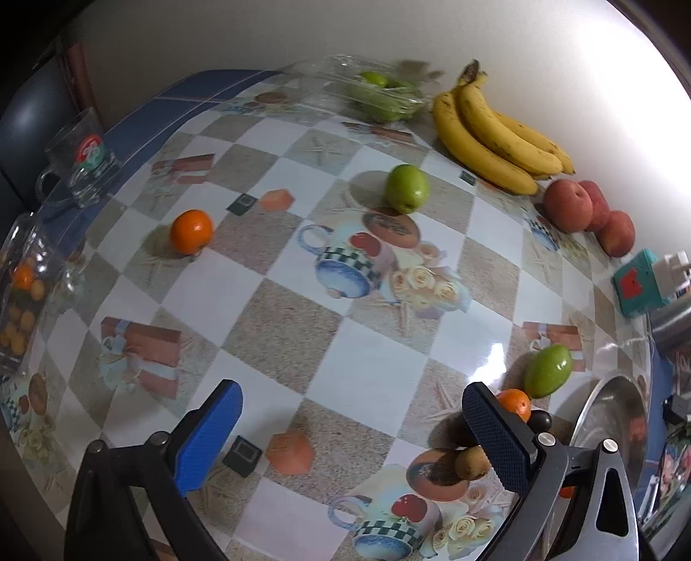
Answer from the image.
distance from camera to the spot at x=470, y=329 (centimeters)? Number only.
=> 19.5
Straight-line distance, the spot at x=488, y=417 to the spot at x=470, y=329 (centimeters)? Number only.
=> 12.4
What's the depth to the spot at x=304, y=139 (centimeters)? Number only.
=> 25.3
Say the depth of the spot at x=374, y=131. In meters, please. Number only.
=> 0.277
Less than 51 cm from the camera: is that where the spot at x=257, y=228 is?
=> Yes
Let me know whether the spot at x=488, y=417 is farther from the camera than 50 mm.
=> Yes
